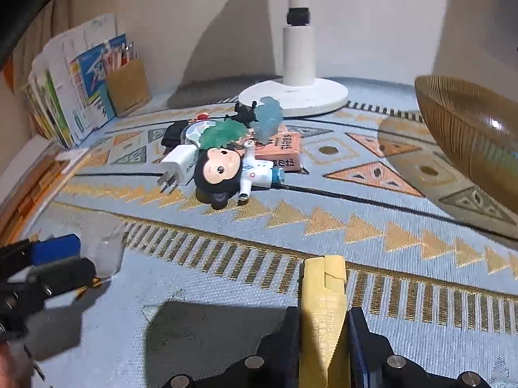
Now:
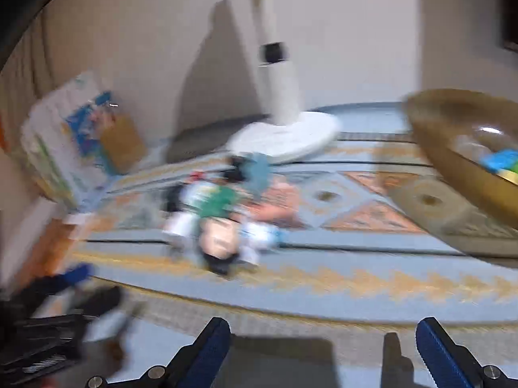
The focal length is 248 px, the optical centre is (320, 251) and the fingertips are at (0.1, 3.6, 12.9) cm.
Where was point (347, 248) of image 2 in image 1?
[344, 196]
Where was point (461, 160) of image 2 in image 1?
[470, 136]
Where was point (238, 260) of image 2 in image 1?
[235, 194]
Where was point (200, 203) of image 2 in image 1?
[204, 138]
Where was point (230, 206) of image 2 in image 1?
[234, 141]
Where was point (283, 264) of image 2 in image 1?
[279, 201]
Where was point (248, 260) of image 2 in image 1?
[245, 193]
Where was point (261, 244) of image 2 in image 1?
[260, 180]
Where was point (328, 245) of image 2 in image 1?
[326, 191]
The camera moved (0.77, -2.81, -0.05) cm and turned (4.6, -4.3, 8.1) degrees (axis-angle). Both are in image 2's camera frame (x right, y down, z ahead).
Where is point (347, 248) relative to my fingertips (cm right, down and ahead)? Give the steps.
In image 1: (344, 196)
Lens distortion: small
With the camera's turn undone = (344, 196) rotated by (-4.6, 4.3, -8.1) degrees = (356, 212)
Shift in y = 212 - 248 = -36 px
Pixels from centre = 212 - 251 = -39 px
Depth = (focal length × move down - pixels from centre × move ahead) / shift = (248 × (-2.81) - (-39) × (-0.05)) / (-36) = (-696.88 - 1.95) / (-36) = -698.83 / (-36) = 19.4 cm
Right of the camera = (x - centre x) × depth / focal length = (347 - 320) × 19.4 / 248 = 2.1 cm
Down from the camera = (y - centre y) × depth / focal length = (248 - 251) × 19.4 / 248 = -0.2 cm
Offset = (right, down, depth) - fingertips = (2.1, -0.2, 19.4) - (0.1, 3.6, 12.9) = (2.0, -3.8, 6.5) cm
Would the fingertips close on that exact spot? no
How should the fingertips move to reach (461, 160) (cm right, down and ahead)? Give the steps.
In image 1: (470, 136)
Lens distortion: too large to triangulate
Estimated depth ≈ 13.1 cm
Right of the camera ≈ 8.9 cm
Down from the camera ≈ -5.8 cm
Offset = (right, down, depth) - fingertips = (8.9, -5.8, 13.1) - (0.1, 3.6, 12.9) = (8.8, -9.4, 0.2) cm
Would the fingertips close on that exact spot? no
